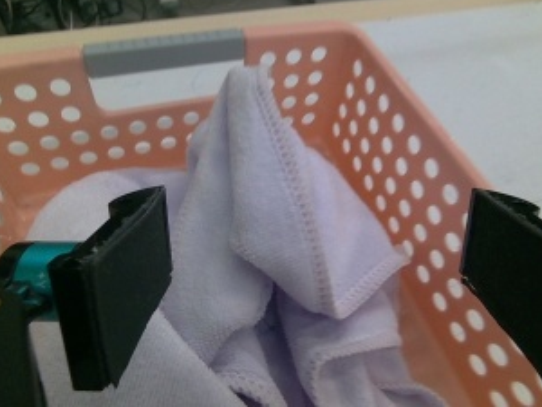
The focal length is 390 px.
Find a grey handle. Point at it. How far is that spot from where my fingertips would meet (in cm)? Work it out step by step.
Where the fingertips would meet: pixel (311, 215), depth ~ 11.4 cm
Grey handle: pixel (165, 49), depth ~ 19.1 cm
Forward = object depth - fingertip depth = 19.1 - 11.4 = 7.7 cm
Right of the fingertips ~ -6.5 cm
Down from the fingertips ~ -7.6 cm
Total distance = sqrt(forward**2 + right**2 + down**2) = sqrt(7.7**2 + (-6.5)**2 + (-7.6)**2) = 12.6 cm
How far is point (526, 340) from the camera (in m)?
0.076
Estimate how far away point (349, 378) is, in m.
0.171
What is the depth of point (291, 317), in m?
0.176
